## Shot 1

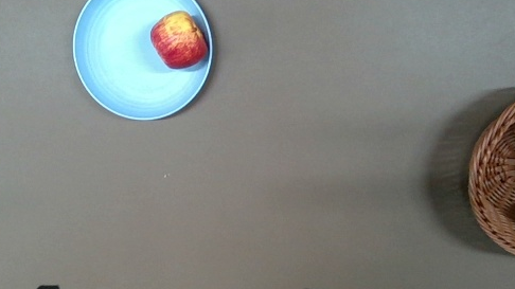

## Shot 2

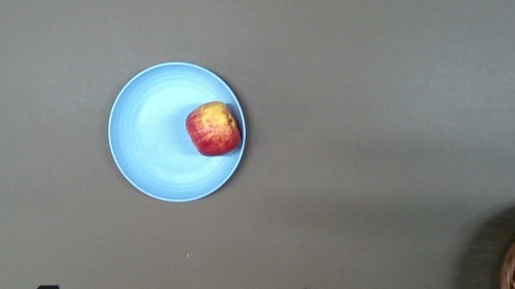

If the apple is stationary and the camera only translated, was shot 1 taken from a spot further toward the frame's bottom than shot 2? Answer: yes
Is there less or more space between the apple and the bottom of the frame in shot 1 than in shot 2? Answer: more
